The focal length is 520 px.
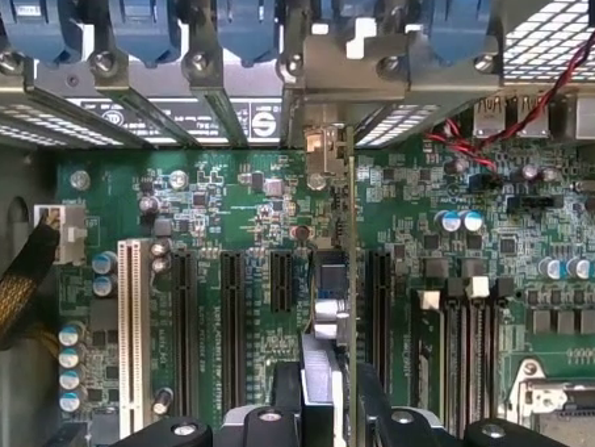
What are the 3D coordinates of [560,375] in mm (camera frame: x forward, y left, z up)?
(227, -115, -66)

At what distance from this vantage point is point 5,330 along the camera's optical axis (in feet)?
0.502

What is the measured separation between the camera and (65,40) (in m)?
0.098

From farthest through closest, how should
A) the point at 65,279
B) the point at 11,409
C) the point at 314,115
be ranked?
1. the point at 65,279
2. the point at 11,409
3. the point at 314,115

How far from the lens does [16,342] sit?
192 millimetres

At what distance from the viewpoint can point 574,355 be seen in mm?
227

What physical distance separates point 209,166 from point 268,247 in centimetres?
4.3

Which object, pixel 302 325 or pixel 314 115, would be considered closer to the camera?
pixel 314 115

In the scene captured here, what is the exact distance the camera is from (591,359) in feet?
0.747

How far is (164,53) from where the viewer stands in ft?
0.329

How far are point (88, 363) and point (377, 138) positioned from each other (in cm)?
15.1

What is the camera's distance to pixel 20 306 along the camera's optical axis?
0.152m

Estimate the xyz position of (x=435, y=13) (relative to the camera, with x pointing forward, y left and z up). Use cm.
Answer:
(9.7, -2.6, 3.9)

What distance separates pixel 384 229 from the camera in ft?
0.730

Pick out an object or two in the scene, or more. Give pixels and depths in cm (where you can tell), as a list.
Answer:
- gpu (353,228)
- green motherboard (234,195): 22.0 cm
- CPU socket (587,413): 22.5 cm

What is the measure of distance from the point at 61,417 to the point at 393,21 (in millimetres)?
204

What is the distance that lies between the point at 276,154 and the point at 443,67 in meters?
0.116

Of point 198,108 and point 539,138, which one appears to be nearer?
point 198,108
